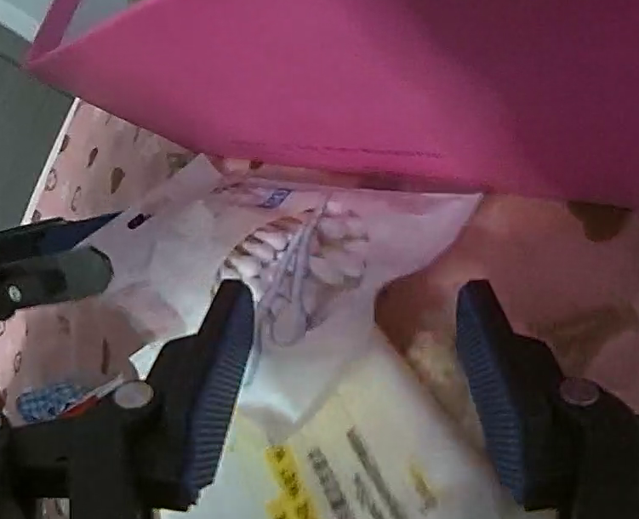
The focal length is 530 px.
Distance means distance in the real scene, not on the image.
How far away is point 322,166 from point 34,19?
1.40m

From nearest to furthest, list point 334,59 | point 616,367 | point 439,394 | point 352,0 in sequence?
1. point 352,0
2. point 334,59
3. point 616,367
4. point 439,394

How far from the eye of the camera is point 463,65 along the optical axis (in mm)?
71

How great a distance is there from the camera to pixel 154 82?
141 mm

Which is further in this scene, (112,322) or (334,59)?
(112,322)

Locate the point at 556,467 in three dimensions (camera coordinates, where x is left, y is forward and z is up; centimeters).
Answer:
(-3.2, 6.6, -3.1)

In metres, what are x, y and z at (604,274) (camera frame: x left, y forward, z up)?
(-0.068, 0.114, -0.006)

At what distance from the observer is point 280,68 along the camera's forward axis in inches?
3.86

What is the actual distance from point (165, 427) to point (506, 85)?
0.07 m

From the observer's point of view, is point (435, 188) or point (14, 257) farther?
point (14, 257)

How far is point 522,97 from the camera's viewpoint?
2.92 inches

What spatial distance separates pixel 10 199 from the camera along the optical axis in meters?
1.29

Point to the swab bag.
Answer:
(289, 250)

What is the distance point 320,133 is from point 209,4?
64mm

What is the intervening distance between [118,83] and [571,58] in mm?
146

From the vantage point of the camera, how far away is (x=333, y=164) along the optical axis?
17.8 cm

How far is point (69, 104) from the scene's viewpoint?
134.1 centimetres

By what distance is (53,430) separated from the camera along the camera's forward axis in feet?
0.24
